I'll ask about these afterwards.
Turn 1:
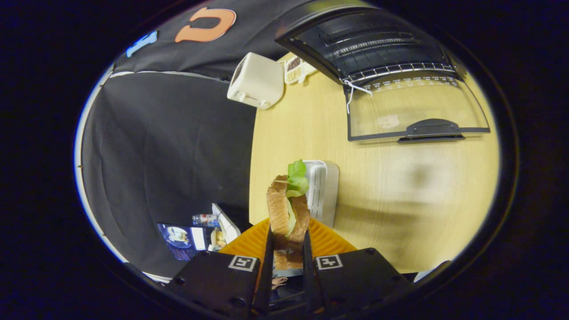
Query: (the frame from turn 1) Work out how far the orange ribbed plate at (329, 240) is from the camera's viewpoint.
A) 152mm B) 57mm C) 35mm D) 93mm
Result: D
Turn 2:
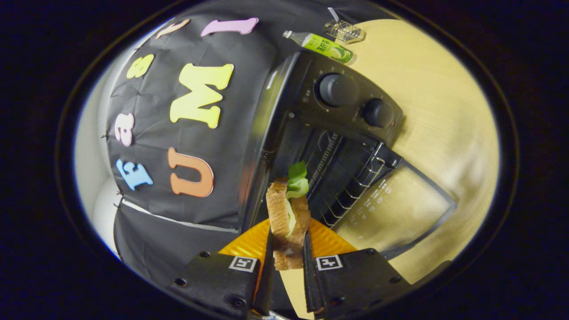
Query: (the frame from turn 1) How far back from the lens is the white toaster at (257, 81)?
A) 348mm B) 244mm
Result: A
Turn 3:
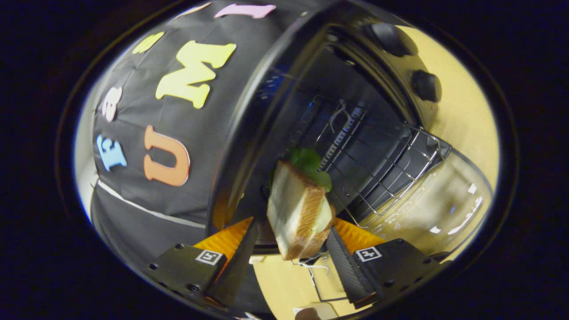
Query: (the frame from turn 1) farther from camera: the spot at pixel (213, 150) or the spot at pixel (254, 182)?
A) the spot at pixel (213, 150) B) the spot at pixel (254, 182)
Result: A
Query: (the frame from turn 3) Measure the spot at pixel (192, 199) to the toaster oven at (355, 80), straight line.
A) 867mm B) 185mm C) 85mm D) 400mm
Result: A
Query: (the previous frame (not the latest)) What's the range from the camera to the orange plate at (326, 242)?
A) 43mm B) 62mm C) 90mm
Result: C
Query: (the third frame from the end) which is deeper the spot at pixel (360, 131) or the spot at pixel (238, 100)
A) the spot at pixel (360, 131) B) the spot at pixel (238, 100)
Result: B
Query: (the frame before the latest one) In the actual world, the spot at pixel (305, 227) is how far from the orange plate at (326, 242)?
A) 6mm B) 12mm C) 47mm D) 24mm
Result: D
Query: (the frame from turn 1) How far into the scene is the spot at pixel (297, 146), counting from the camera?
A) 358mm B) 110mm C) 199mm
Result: A
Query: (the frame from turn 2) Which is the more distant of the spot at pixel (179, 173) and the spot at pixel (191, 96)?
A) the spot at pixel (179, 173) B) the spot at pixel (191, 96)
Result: A
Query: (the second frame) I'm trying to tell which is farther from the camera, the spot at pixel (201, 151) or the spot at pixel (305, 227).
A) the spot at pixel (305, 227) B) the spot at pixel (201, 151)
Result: B
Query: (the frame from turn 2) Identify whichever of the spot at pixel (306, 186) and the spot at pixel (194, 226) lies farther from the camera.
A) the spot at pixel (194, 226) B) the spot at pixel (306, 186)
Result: A
